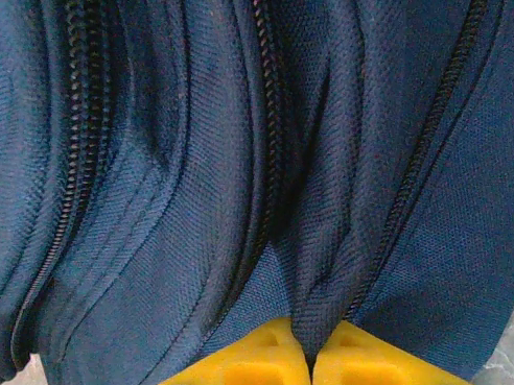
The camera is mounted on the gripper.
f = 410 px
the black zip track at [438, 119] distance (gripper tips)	6 centimeters
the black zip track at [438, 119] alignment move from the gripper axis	right by 3 centimeters, up by 4 centimeters
